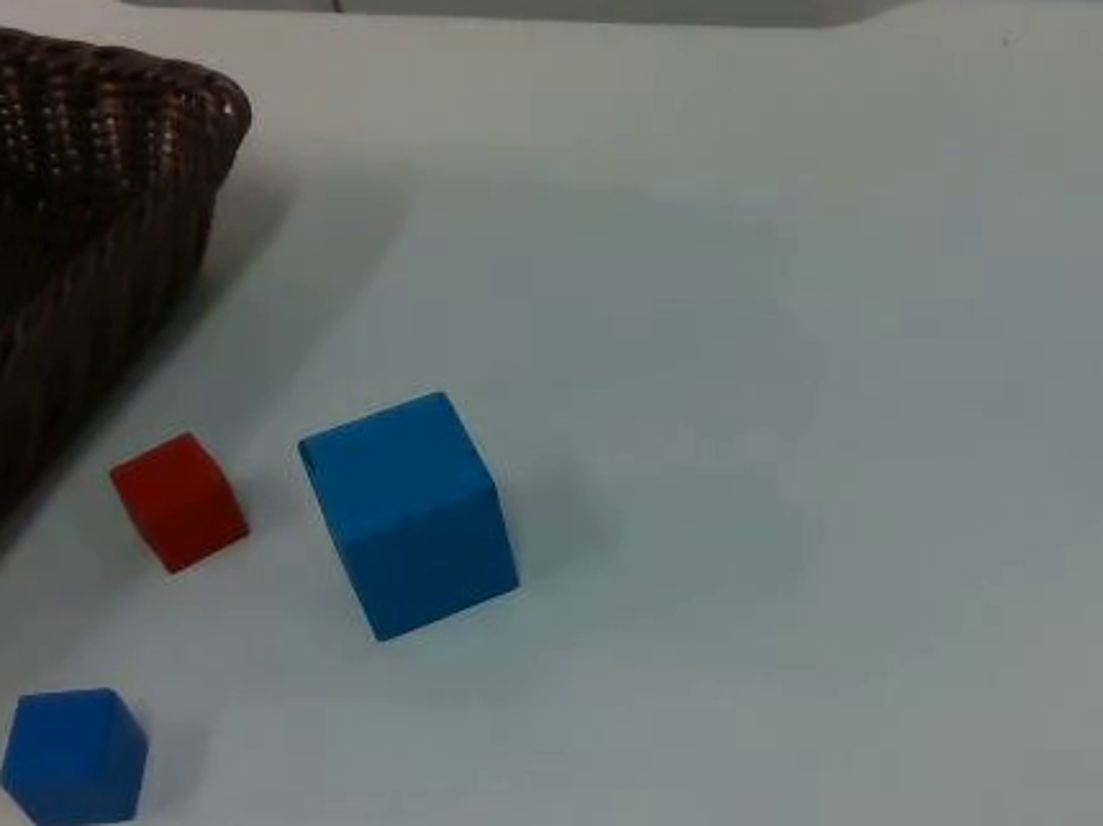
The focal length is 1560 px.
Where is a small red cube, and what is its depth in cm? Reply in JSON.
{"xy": [178, 498], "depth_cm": 50.5}
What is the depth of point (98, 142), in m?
0.612
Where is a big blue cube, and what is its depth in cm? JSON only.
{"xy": [409, 514], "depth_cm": 46.5}
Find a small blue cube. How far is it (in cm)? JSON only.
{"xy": [78, 755], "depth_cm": 44.1}
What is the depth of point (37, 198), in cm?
63.4
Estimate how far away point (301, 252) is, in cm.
62.8
